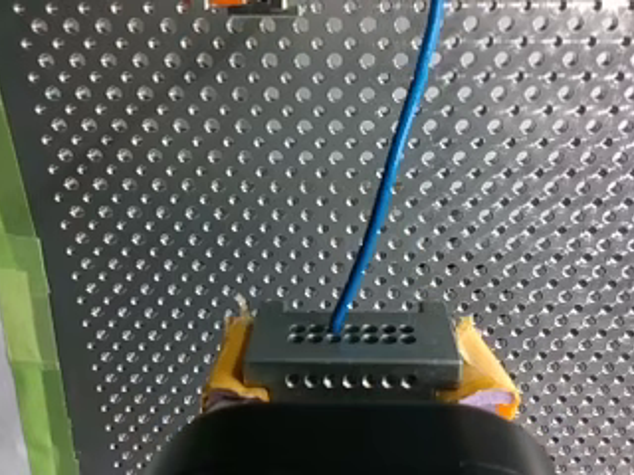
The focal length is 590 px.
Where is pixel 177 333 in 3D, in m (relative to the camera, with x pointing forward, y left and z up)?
(0.457, 0.106, -0.073)

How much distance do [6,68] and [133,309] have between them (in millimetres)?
181

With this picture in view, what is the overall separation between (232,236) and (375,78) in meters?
0.145

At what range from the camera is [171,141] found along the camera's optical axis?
401mm

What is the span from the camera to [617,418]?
0.453 metres

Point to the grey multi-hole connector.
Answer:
(353,347)

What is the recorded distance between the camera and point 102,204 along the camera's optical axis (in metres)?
0.419

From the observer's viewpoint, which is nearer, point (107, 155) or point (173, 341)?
point (107, 155)

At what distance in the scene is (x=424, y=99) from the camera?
0.371 meters

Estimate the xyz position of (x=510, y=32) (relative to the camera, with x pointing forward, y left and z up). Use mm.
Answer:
(351, -114, 121)

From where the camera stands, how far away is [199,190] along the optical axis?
0.408m

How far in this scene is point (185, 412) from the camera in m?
0.486

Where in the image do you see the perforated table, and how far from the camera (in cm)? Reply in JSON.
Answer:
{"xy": [615, 198], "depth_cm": 38.5}

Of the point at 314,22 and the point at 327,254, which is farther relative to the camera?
the point at 327,254

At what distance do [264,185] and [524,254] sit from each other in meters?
0.184

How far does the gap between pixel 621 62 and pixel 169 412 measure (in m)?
0.412

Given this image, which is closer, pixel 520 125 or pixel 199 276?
pixel 520 125

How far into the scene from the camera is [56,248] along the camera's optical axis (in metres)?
0.436

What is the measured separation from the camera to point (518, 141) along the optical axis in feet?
1.231
